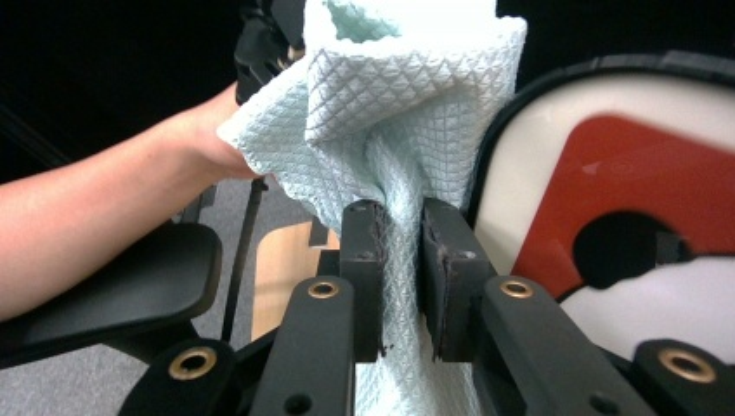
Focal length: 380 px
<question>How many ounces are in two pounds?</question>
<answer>There are 32 ounces in two pounds.</answer>
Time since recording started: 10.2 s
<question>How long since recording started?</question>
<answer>It has been 10.2 seconds since recording started.</answer>
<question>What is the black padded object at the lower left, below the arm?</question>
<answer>It looks like the armrest of a chair.</answer>
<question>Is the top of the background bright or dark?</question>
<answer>The top of the background is very dark.</answer>
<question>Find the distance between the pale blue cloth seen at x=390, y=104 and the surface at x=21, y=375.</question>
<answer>1581 mm</answer>
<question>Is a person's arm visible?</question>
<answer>Yes, a bare arm is visible.</answer>
